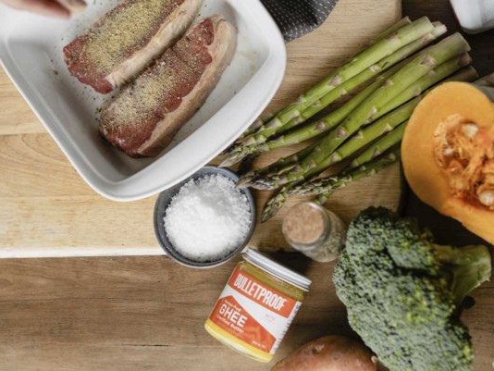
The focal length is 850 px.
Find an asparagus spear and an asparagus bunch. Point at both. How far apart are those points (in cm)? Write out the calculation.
Asparagus spear: at (328, 100), depth ≈ 72.3 cm
Asparagus bunch: at (371, 153), depth ≈ 72.0 cm
Gap in the image plane ≈ 5.7 cm
Depth gap = 72.3 - 72.0 = 0.3 cm
Total distance = sqrt(gap in the image plane^2 + depth gap^2) = sqrt(5.7^2 + 0.3^2) = 5.7 cm
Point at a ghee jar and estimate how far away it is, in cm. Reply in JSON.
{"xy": [257, 306], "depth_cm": 71.6}
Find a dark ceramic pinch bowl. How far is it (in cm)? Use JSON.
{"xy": [168, 199], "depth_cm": 74.4}
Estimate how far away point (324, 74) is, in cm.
73.7
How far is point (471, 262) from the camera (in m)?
0.701
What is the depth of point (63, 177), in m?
0.762
